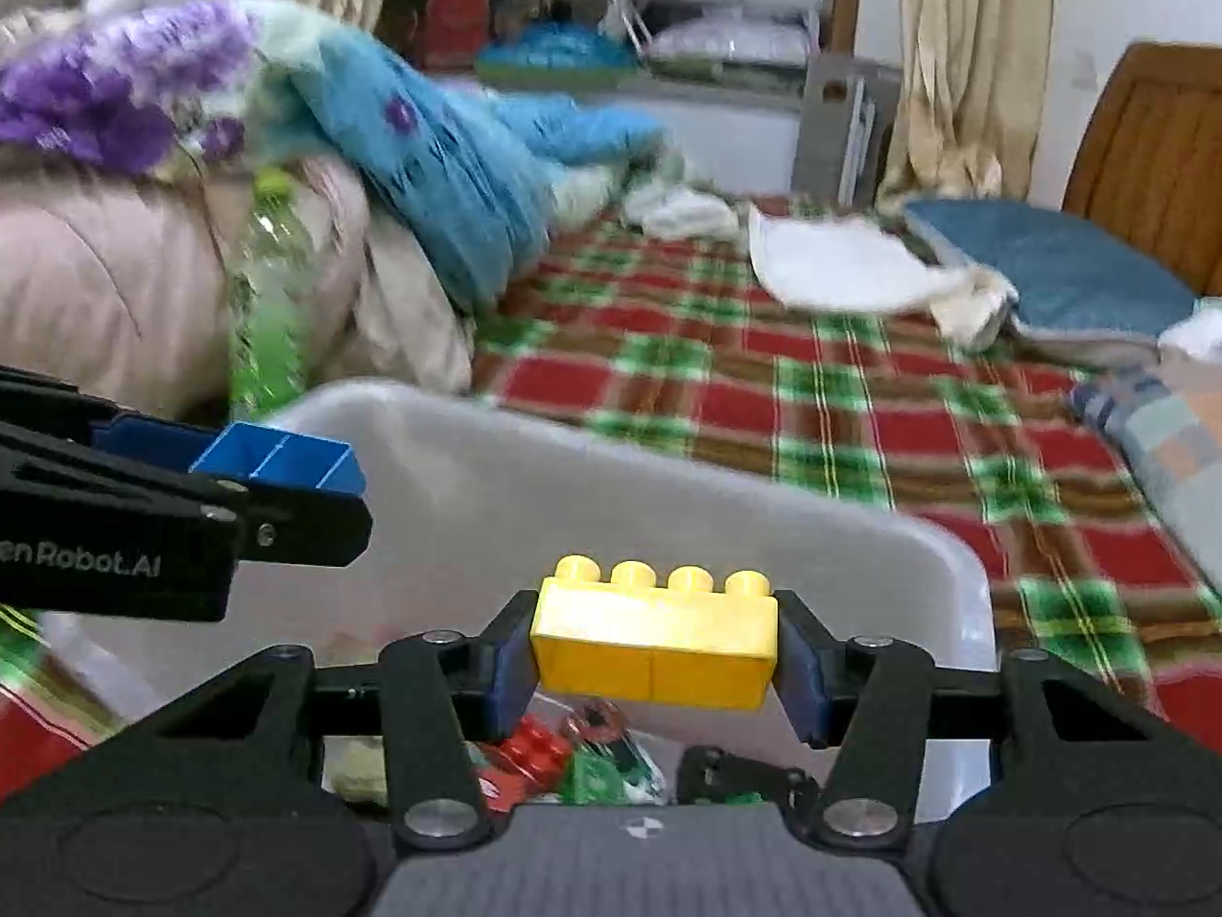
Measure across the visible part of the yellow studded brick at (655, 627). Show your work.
True size ≈ 2.2 cm
Edge pixels: (649, 703), (659, 584)
Size in the image = √((659 − 649)² + (703 − 584)²) = 119 px
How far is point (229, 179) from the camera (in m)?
0.45
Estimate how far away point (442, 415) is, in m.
0.28
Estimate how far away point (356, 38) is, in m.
0.50
